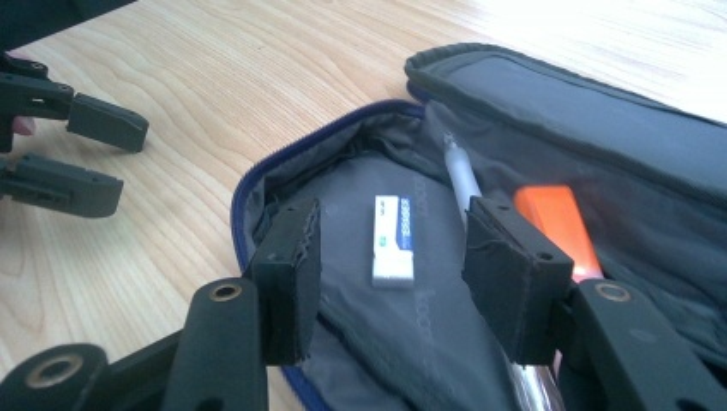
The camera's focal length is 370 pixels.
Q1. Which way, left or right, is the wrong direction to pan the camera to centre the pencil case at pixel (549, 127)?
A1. left

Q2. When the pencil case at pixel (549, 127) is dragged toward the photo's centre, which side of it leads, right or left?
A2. left

